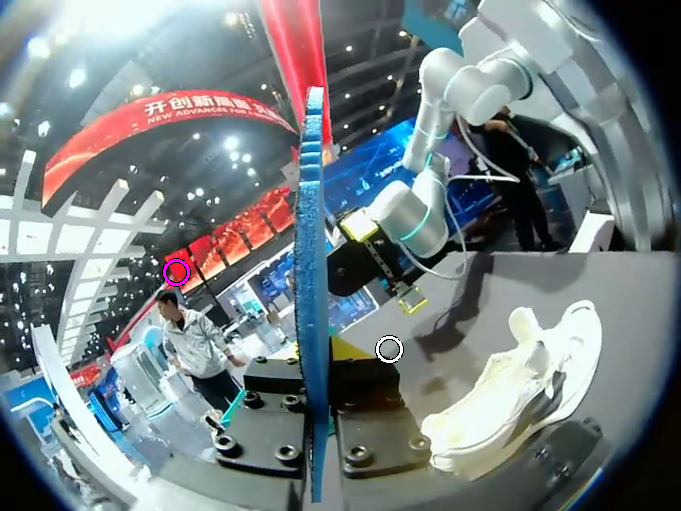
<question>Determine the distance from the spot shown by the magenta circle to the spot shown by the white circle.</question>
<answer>roughly 6.90 m</answer>
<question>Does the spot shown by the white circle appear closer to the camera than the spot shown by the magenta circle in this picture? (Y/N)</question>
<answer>Y</answer>
